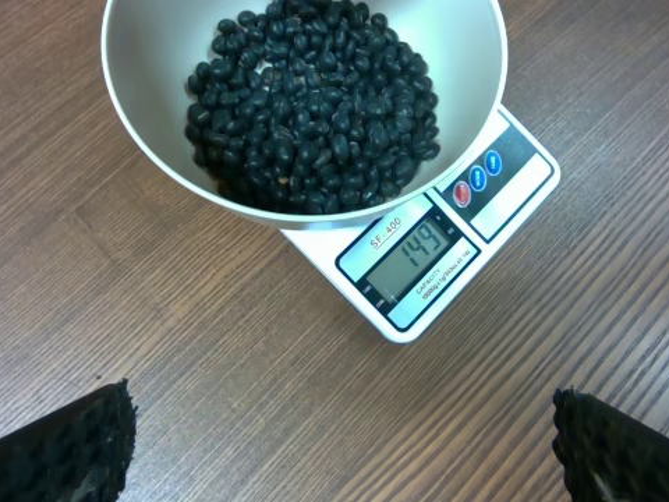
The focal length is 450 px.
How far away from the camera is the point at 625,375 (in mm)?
262

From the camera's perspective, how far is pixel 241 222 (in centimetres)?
27.7

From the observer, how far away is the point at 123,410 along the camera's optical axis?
0.308 ft

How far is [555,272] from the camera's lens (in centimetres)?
27.5

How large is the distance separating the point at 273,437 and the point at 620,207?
26.0cm

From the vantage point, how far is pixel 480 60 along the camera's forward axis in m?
0.208

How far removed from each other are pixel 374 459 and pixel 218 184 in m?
0.169

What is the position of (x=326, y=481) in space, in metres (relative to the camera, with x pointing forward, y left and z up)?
(0.244, 0.004, -0.125)

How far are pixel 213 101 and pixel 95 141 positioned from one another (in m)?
0.099

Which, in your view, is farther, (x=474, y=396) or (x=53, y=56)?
(x=53, y=56)

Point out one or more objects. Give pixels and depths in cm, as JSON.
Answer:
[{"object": "scale", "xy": [519, 191], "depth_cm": 26.8}, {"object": "bowl", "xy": [467, 56], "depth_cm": 21.9}]

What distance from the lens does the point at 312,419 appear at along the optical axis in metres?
0.251

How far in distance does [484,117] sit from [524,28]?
0.179 m

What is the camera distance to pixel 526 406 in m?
0.256

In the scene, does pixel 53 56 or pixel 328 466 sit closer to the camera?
pixel 328 466

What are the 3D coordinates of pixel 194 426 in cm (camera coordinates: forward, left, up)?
(24.9, 7.6, -9.5)

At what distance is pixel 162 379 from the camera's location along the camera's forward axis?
0.254m
